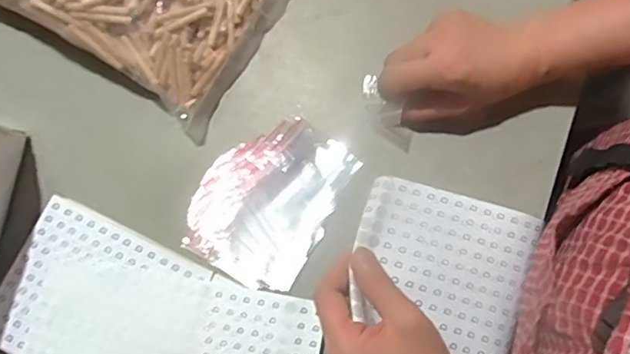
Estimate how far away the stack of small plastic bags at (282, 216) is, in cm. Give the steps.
Opposite edges: (310, 125), (221, 273)
True size ~ 14.3 cm
Apparent size = sqrt((310 - 221)**2 + (273 - 125)**2) = 173 px
Focal length ~ 550 px
Depth = focal length * true size / apparent size = 550 * 14.3 / 173 = 45.5 cm
